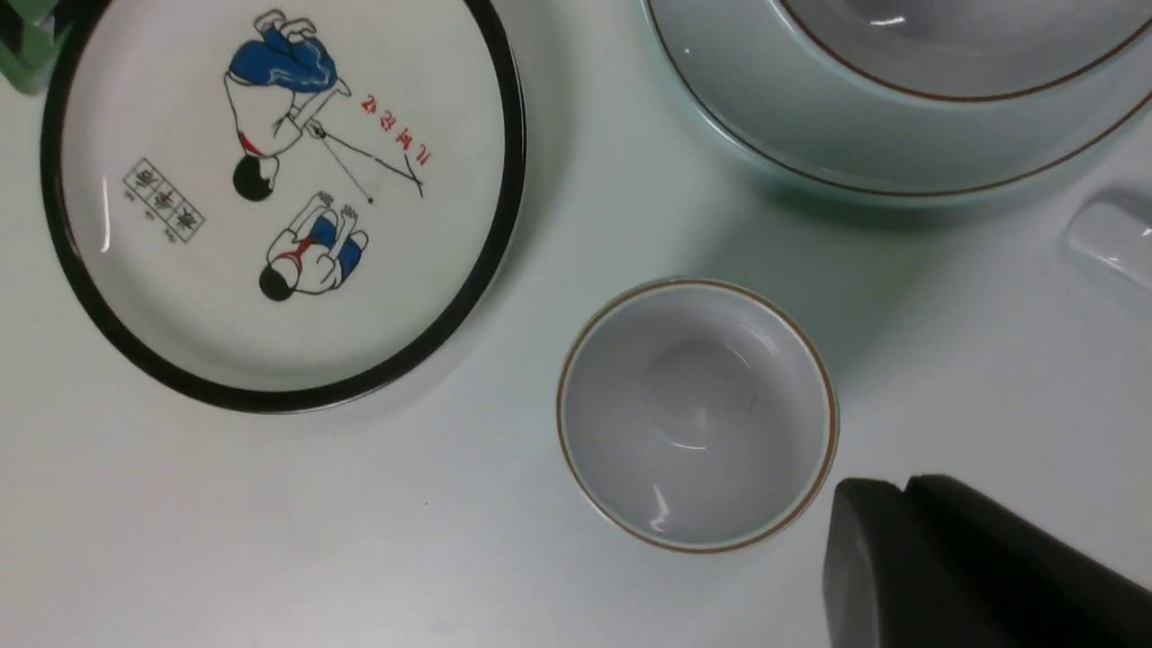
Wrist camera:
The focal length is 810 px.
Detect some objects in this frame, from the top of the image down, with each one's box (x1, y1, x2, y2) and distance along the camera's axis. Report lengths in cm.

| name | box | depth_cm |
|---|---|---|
| white plate with black rim | [41, 0, 526, 412] | 30.5 |
| large white bowl | [642, 0, 1152, 200] | 26.6 |
| small white bowl | [557, 279, 839, 554] | 27.9 |

